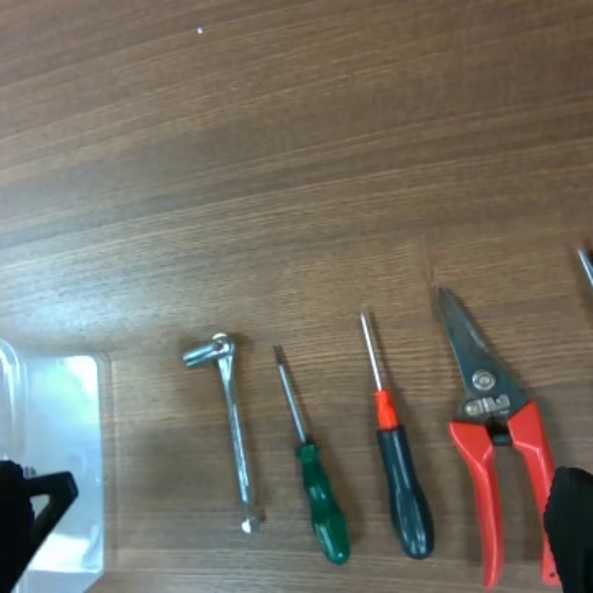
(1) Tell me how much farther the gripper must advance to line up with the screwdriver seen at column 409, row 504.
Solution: 15.9cm.
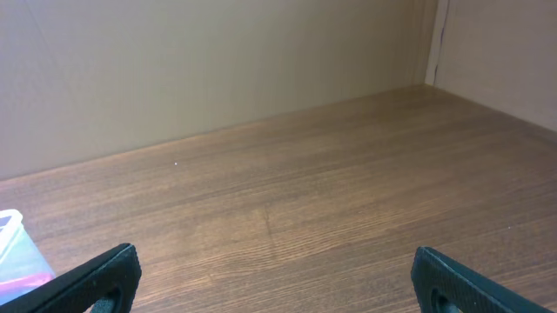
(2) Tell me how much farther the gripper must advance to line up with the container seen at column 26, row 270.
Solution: 13.6cm.
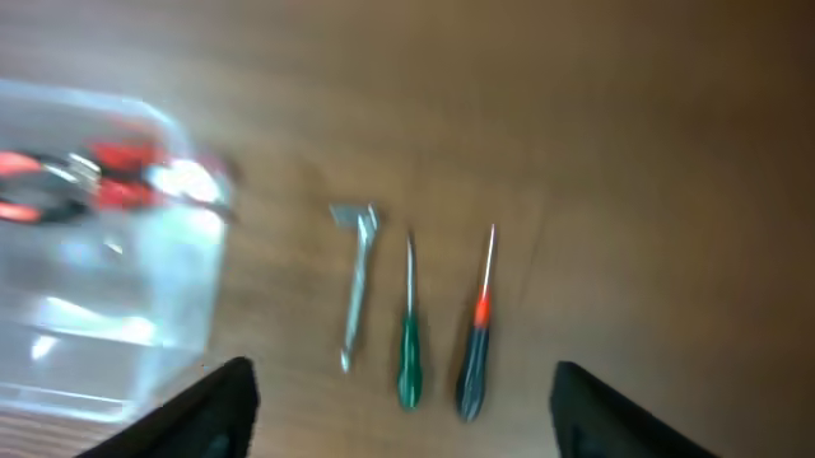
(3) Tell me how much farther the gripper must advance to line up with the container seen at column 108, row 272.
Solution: 21.3cm.
